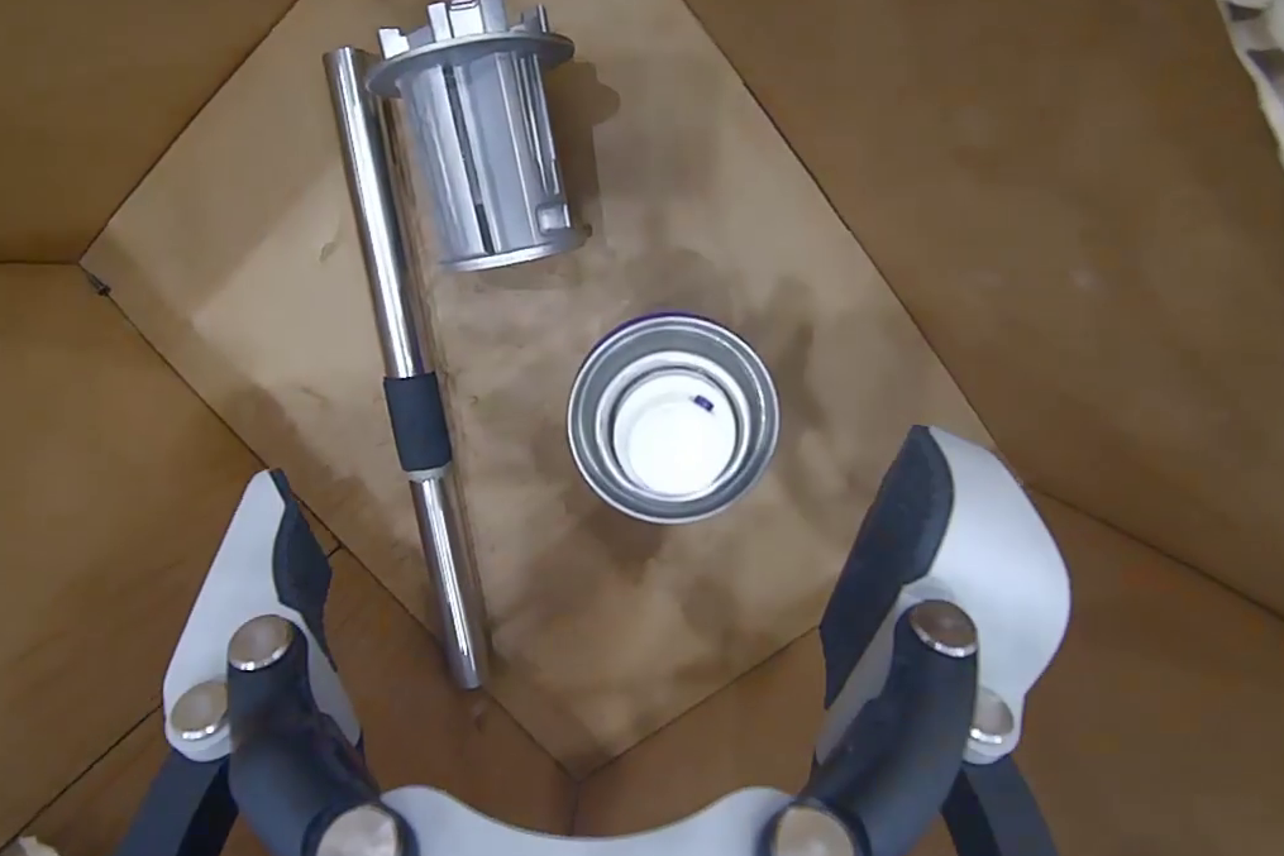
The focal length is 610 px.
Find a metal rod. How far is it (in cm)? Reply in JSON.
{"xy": [416, 402], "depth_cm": 20.9}
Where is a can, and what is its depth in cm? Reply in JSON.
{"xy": [676, 407], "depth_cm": 11.7}
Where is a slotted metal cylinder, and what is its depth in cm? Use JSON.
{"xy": [467, 82], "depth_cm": 15.3}
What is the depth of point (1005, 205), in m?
0.121
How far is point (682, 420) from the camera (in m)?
0.117
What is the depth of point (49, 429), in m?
0.171
